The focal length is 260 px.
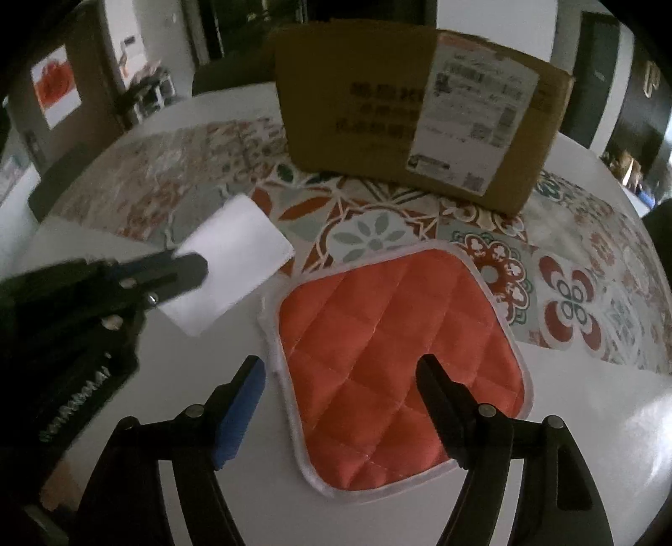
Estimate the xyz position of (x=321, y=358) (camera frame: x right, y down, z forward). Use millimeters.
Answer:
(-11, 39, 144)

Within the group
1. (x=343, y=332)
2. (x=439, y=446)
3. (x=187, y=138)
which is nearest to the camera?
(x=439, y=446)

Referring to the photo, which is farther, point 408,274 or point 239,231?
point 408,274

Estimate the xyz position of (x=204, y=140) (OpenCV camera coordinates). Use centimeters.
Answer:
(-22.7, -25.0, 33.8)

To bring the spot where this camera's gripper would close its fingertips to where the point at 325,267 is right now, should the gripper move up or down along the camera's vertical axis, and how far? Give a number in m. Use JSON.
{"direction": "up", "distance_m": 0.052}

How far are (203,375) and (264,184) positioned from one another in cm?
19.1

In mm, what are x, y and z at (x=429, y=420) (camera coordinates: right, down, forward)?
(48, 71, 122)

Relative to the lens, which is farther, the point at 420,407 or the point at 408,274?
the point at 408,274

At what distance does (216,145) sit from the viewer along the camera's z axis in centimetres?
31.5

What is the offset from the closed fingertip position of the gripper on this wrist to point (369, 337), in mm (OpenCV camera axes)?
(16, -8, 21)

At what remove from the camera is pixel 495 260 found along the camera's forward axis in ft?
0.591

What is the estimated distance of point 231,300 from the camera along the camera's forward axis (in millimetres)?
129

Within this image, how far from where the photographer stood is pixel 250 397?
93mm

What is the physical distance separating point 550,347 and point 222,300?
0.219 meters

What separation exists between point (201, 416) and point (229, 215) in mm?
104

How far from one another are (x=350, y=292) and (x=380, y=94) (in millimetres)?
151

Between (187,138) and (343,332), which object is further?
(187,138)

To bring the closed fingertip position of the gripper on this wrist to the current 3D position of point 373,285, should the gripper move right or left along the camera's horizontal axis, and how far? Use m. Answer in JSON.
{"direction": "right", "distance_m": 0.021}

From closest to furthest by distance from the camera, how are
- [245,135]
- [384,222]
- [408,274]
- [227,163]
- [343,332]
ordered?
1. [343,332]
2. [408,274]
3. [384,222]
4. [227,163]
5. [245,135]

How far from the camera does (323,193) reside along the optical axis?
0.228 metres

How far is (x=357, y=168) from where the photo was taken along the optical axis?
0.223 metres

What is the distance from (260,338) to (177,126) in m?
0.589

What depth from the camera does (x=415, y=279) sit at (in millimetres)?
171

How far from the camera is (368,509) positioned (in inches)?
4.02

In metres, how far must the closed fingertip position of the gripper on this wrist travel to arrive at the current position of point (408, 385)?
0.040

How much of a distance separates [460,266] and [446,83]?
13.7 centimetres

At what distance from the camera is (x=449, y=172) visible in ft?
0.630
